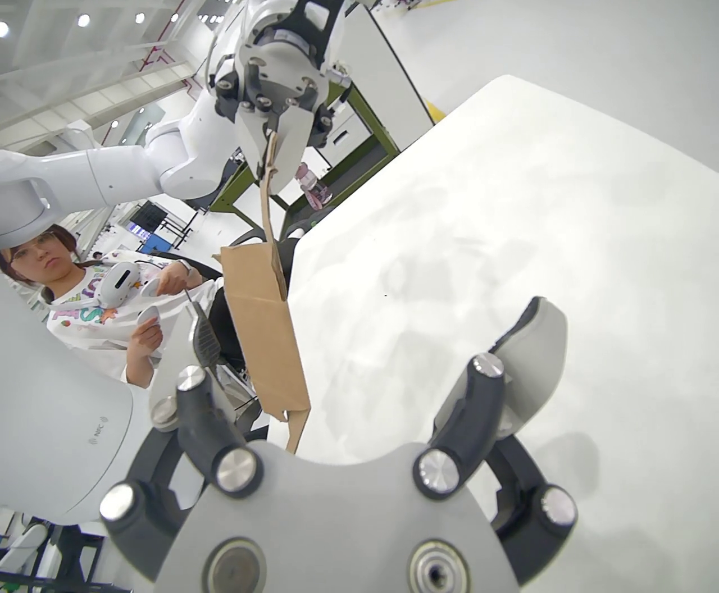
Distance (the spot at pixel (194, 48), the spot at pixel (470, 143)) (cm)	674.9
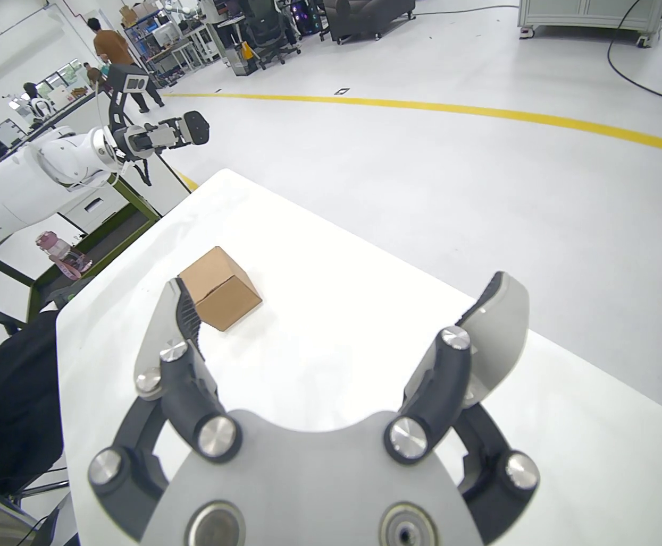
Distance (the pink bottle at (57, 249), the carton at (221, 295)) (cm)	98.7
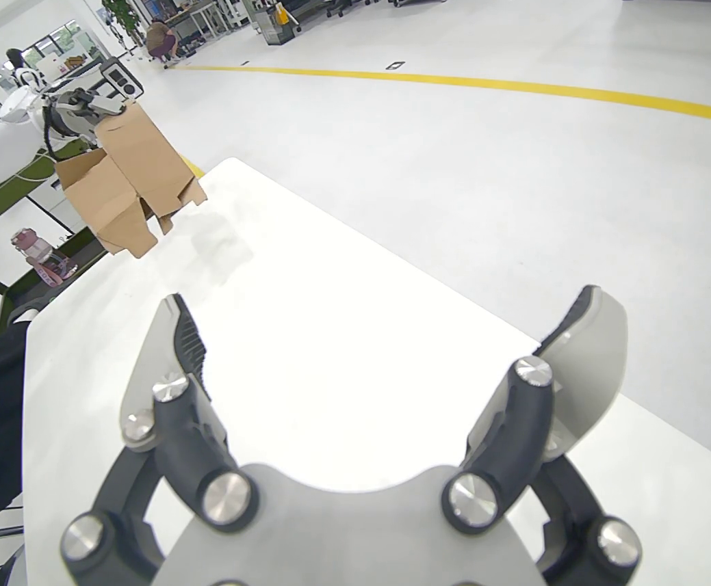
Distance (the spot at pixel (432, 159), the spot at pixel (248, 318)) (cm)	131.2
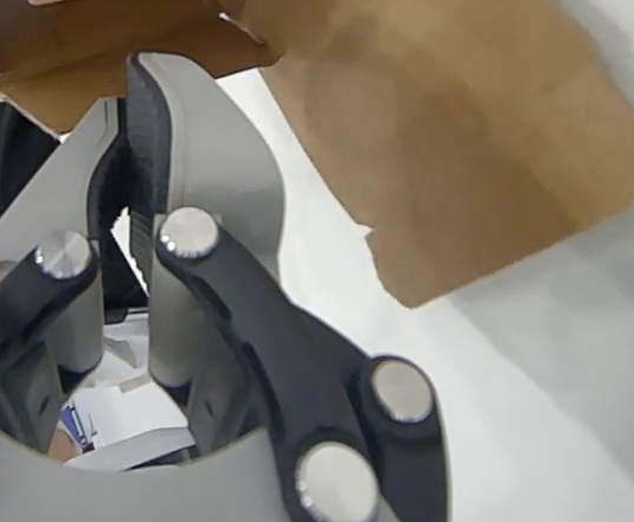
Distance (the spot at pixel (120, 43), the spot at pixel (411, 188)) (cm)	9.1
